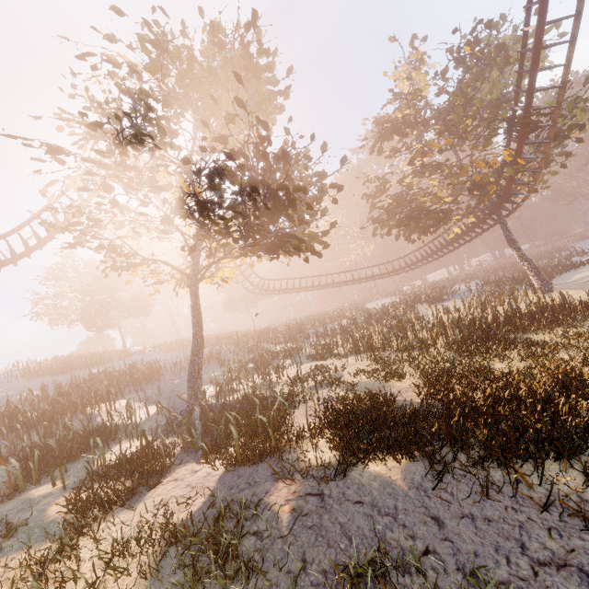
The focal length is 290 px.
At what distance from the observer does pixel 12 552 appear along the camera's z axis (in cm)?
586

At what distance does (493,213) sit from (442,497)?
23282 mm

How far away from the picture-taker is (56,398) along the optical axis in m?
15.6

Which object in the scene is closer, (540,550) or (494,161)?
(540,550)

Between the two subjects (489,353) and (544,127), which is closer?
(489,353)

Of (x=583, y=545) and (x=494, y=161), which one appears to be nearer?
(x=583, y=545)

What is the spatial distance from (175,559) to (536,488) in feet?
18.7

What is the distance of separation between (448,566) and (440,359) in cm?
910

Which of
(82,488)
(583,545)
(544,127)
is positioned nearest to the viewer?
(583,545)

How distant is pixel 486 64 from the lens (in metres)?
19.7

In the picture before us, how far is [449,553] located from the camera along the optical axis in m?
3.72

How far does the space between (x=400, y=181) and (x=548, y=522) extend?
76.1 ft

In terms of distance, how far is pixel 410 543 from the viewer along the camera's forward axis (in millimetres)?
4000

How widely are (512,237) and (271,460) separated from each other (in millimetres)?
24027

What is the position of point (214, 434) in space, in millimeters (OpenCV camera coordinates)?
(-2572, 4535, 9516)

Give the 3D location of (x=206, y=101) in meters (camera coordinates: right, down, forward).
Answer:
(-3.34, -7.33, 11.20)

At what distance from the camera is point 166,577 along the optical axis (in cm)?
444

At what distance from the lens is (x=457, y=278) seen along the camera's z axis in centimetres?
4591

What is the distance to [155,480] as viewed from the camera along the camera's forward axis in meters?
7.43

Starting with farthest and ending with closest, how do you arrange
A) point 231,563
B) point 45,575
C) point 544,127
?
point 544,127 > point 45,575 > point 231,563

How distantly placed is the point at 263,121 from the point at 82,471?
1160 centimetres

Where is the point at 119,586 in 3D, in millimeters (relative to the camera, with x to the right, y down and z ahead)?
(-2667, 4445, 4480)

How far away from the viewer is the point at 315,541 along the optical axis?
4.43m
